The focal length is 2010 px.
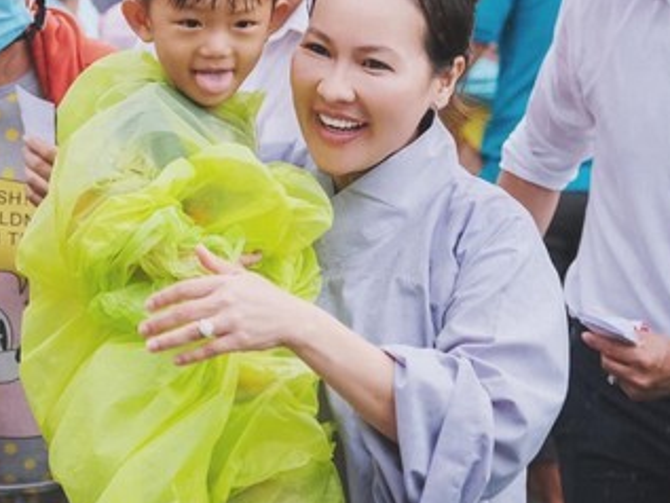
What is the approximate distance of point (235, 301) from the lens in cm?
265

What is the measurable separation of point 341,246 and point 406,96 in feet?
0.83

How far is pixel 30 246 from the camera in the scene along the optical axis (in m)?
2.95

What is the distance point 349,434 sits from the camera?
9.77ft

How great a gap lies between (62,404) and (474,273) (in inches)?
25.5

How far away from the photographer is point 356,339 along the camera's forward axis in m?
2.79

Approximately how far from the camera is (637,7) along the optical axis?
13.1ft

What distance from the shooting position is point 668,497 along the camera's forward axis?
397 centimetres

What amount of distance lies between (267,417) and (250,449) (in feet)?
0.17

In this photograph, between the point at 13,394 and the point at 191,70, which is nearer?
the point at 191,70

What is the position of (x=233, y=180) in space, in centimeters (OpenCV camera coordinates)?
(-14, -10, 286)

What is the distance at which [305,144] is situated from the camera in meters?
3.26

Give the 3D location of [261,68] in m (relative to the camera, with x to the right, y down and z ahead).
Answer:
(-0.16, -0.38, 4.21)

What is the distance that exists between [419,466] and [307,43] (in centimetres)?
71

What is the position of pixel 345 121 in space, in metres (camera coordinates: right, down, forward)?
(0.02, -0.20, 3.07)

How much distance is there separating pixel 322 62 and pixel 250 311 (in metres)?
0.57

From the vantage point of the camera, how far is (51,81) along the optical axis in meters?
3.78

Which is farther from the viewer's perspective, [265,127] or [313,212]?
[265,127]

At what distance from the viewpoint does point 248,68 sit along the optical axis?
3.21 metres

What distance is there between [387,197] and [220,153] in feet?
1.14
